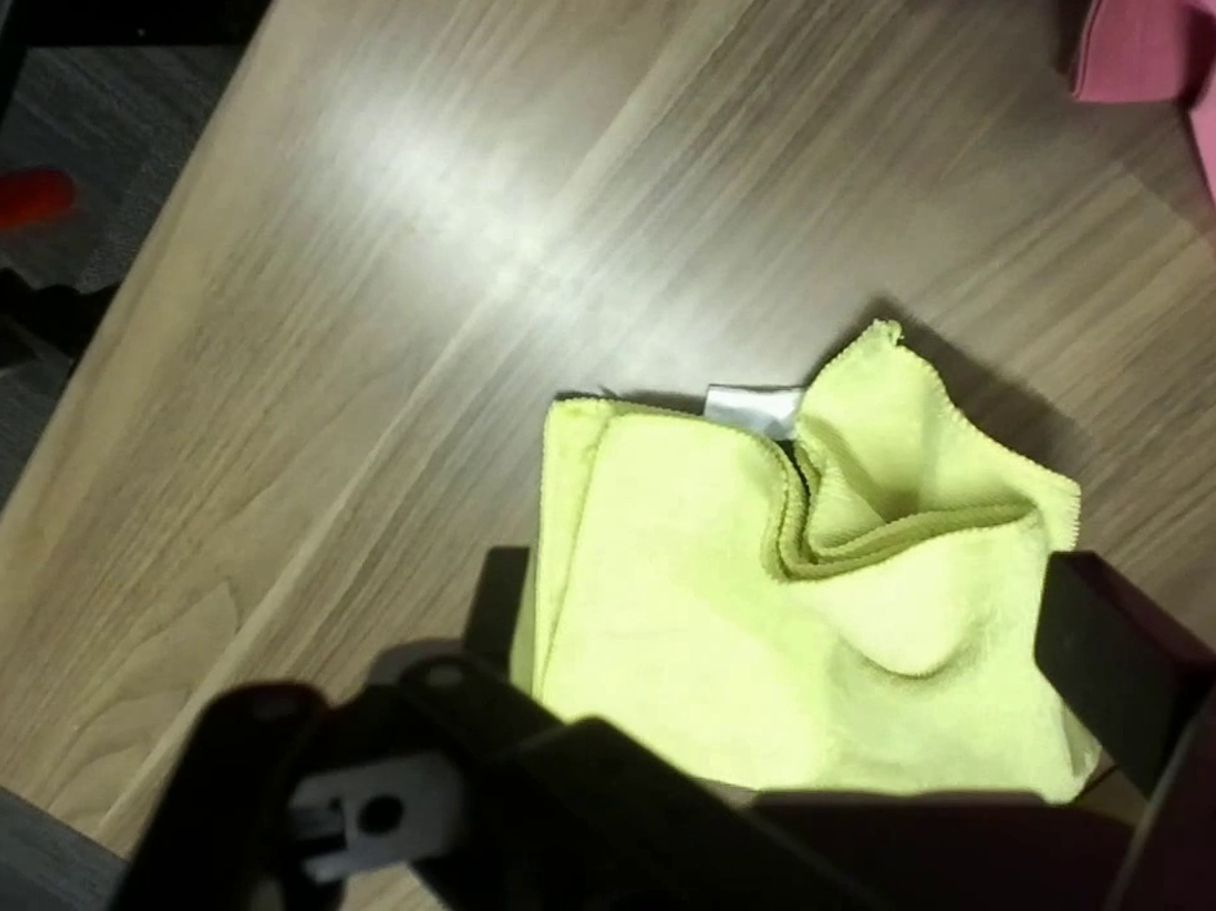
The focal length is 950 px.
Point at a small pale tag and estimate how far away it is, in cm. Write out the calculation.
Location: (750, 408)
Opposite edges: (702, 411), (796, 414)
Span in pixels = √((796 - 702)² + (414 - 411)²) = 94 px
Real span ≈ 3.3 cm
Distance = focal length × real span / span in pixels = 950 × 3.3 / 94 = 33.4 cm
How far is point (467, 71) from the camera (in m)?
0.300
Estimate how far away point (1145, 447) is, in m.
0.325
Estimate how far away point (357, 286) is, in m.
0.334
